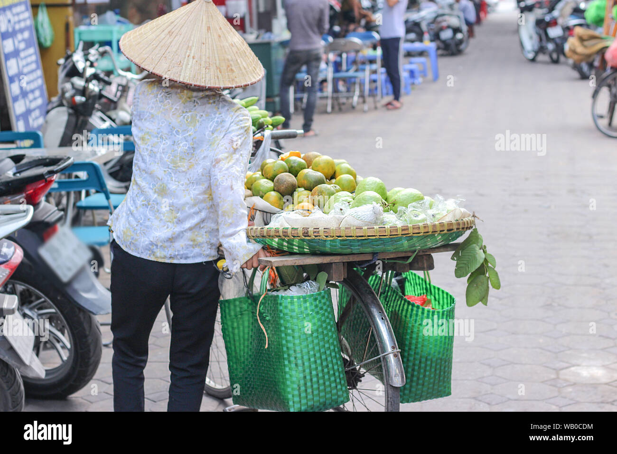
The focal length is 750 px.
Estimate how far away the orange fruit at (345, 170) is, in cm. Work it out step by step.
Edge pixels: (334, 174), (356, 174)
Physical size ~ 9.1 cm
Size in pixels = 356 - 334 = 22 px
Depth = focal length * physical size / size in pixels = 750 * 9.1 / 22 = 310.2 cm
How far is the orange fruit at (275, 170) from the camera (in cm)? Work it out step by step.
Edge pixels: (263, 176), (286, 163)
Physical size ~ 10.6 cm
Size in pixels = sqrt((286 - 263)**2 + (176 - 163)**2) = 26 px
Depth = focal length * physical size / size in pixels = 750 * 10.6 / 26 = 305.8 cm
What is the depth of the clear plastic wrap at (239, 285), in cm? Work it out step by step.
Edge pixels: (218, 286), (261, 279)
Physical size ~ 15.9 cm
Size in pixels = sqrt((261 - 218)**2 + (286 - 279)**2) = 44 px
Depth = focal length * physical size / size in pixels = 750 * 15.9 / 44 = 271.0 cm
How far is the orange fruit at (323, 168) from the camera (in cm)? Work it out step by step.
Edge pixels: (313, 159), (334, 173)
Physical size ~ 10.3 cm
Size in pixels = sqrt((334 - 313)**2 + (173 - 159)**2) = 25 px
Depth = focal length * physical size / size in pixels = 750 * 10.3 / 25 = 309.0 cm
